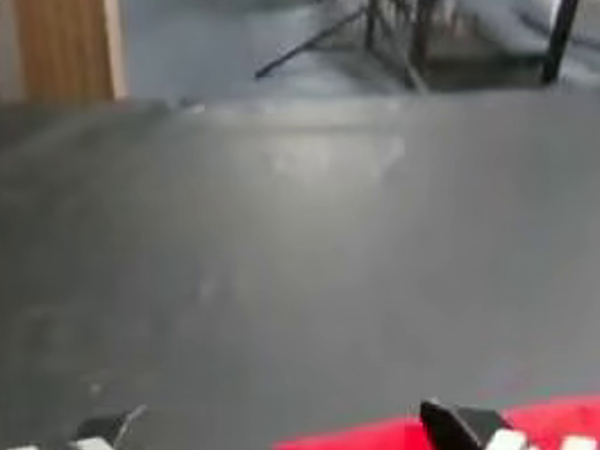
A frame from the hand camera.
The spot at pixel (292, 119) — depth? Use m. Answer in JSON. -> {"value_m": 0.581}
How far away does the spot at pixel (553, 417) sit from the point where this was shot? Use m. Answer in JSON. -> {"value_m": 0.345}
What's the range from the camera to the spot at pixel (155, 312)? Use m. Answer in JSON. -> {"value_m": 0.397}
